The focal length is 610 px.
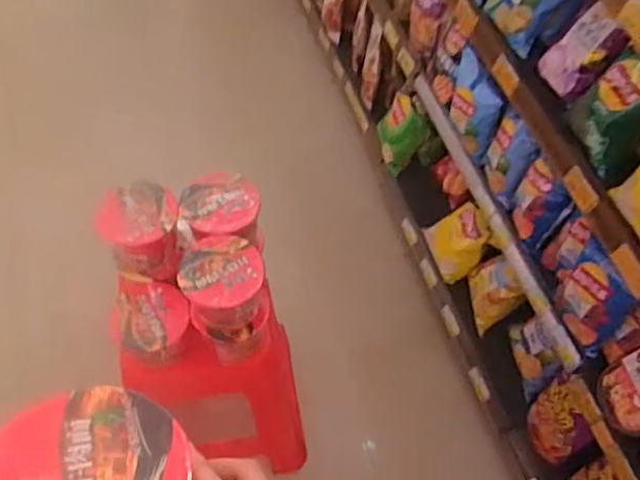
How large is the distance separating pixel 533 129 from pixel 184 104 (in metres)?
1.94

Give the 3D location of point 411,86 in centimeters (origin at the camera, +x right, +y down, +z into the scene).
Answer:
(23.0, -37.7, 166.4)

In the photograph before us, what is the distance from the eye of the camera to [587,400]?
1144mm

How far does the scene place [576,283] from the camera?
112.1 centimetres

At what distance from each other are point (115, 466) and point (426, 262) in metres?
1.32

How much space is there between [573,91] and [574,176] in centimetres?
15.3

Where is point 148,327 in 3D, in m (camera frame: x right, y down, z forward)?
(-0.281, 0.147, 0.971)

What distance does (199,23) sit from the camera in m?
2.75

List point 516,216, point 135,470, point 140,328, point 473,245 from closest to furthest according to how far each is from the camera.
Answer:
point 135,470 → point 140,328 → point 516,216 → point 473,245

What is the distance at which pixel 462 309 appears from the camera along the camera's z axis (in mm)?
1510

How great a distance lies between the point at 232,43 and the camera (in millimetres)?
2727

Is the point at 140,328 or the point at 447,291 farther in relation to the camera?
the point at 447,291

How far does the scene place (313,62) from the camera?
2598 millimetres

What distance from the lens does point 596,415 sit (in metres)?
1.11

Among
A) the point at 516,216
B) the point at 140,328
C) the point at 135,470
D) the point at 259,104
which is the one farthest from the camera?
the point at 259,104

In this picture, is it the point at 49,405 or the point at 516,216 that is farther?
the point at 516,216

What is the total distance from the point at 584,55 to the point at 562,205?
258 mm

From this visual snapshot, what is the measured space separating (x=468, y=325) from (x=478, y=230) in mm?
229

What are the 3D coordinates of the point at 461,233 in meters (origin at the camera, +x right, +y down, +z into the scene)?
(0.341, -0.002, 1.529)

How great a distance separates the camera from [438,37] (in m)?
1.53

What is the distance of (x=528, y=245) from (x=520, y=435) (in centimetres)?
43.5

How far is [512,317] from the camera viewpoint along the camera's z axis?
1.42 metres

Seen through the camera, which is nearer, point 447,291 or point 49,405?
point 49,405
